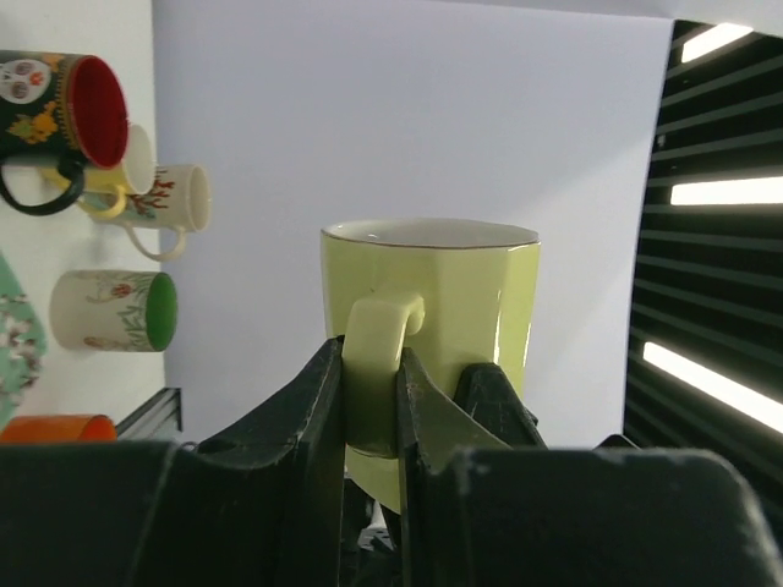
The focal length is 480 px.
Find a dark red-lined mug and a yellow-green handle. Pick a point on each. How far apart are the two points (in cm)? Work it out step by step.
Dark red-lined mug: pixel (64, 113), depth ≈ 40.5 cm
Yellow-green handle: pixel (387, 317), depth ≈ 12.4 cm
Gap in the image plane ≈ 32.1 cm
Depth gap = 40.5 − 12.4 = 28.1 cm
Total distance = √(gap in the image plane² + depth gap²) = √(32.1² + 28.1²) = 42.7 cm
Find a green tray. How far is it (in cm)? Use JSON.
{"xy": [22, 339], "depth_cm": 50.3}
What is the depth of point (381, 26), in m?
0.844
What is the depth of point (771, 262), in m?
2.016
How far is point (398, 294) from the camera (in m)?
0.137
